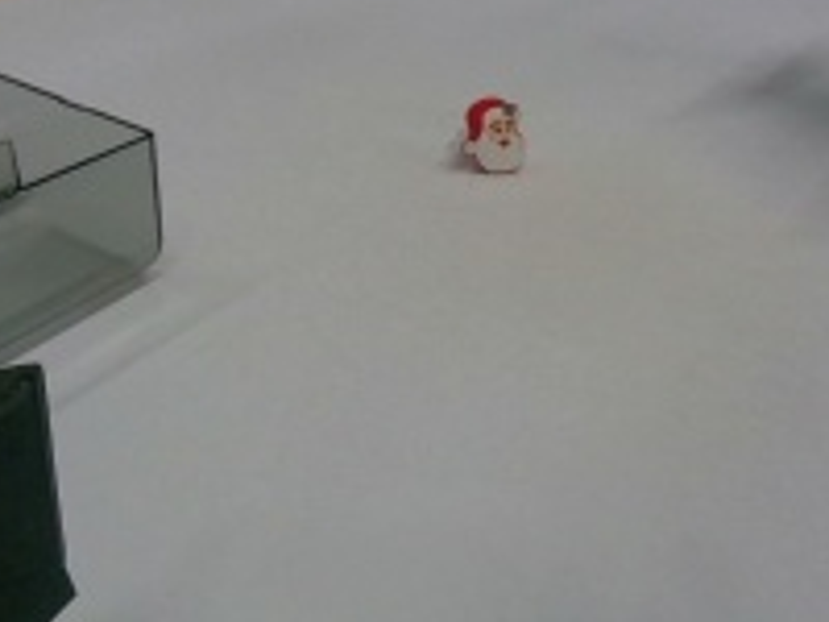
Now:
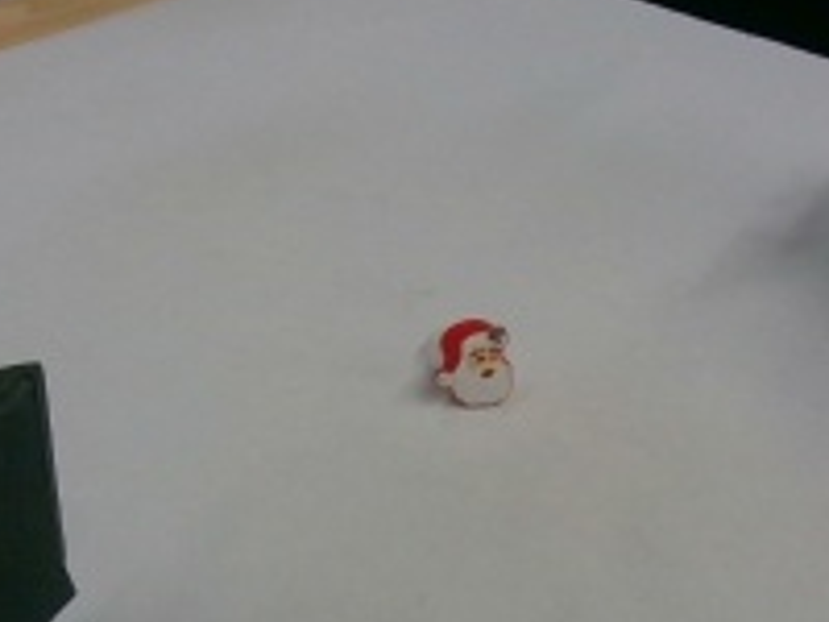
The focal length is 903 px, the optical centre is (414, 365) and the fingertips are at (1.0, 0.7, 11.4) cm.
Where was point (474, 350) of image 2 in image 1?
[493, 122]
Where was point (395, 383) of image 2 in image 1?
[428, 160]
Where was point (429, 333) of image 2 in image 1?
[455, 114]
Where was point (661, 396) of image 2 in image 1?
[647, 174]
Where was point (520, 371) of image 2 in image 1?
[530, 157]
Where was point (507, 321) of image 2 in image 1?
[519, 102]
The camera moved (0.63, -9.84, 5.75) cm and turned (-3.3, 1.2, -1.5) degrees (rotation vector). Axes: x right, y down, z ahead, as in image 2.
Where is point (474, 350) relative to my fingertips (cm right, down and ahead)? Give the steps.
In image 1: (493, 122)
Lens distortion: small
Corrected for the turn = (493, 122) rotated by (3.3, -1.2, 1.5) degrees = (482, 68)
Parallax in y = 68 - 350 = -282 px
Pixels from centre = 68 - 365 = -297 px
Depth = (focal length · move down - pixels from centre · move ahead) / parallax = (903 · (-9.84) - (-297) · 5.75) / (-282) = (-8885.52 - (-1707.75)) / (-282) = -7177.77 / (-282) = 25.5 cm
Right of the camera = (x - centre x) · depth / focal length = (474 - 414) · 25.5 / 903 = 1.7 cm
Down from the camera = (y - centre y) · depth / focal length = (350 - 365) · 25.5 / 903 = -0.4 cm
From the fingertips = (right, down, depth) - fingertips = (1.7, -0.4, 25.5) - (1.0, 0.7, 11.4) = (0.7, -1.1, 14.1) cm
Would the fingertips close on that exact spot? no
